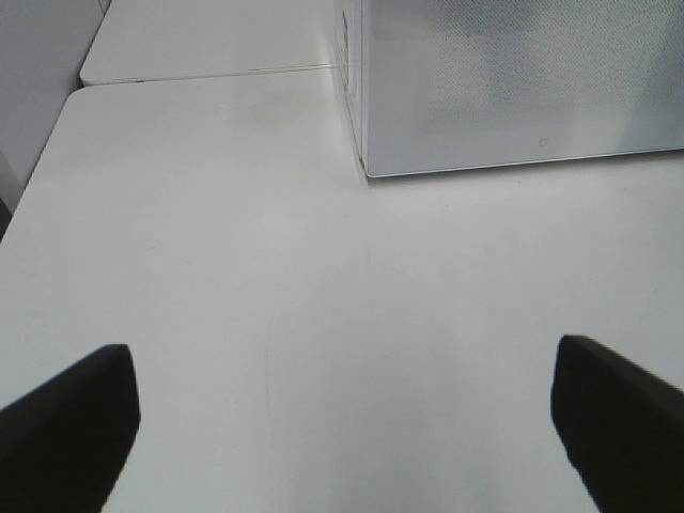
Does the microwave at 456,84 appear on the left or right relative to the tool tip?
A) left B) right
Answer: B
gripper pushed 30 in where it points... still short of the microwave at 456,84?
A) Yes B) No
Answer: B
